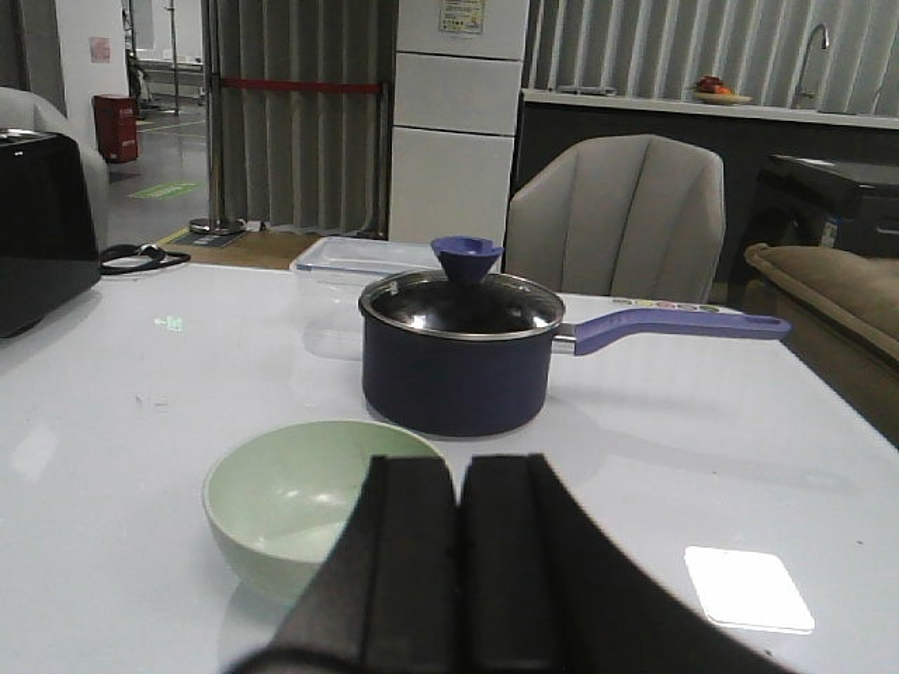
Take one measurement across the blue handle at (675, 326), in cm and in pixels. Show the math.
Physical size ~ 16.0 cm
Edge pixels: (575, 334), (776, 318)
Size in pixels = sqrt((776 - 575)**2 + (334 - 318)**2) = 202 px
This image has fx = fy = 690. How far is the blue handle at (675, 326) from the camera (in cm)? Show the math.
Distance from the camera = focal length * physical size / size in pixels = 690 * 16.0 / 202 = 54.7 cm
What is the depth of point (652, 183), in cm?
157.8
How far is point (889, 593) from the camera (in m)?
0.42
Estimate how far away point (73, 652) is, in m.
0.33
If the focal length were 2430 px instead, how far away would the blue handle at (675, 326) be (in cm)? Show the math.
Distance from the camera = focal length * physical size / size in pixels = 2430 * 16.0 / 202 = 192.5 cm
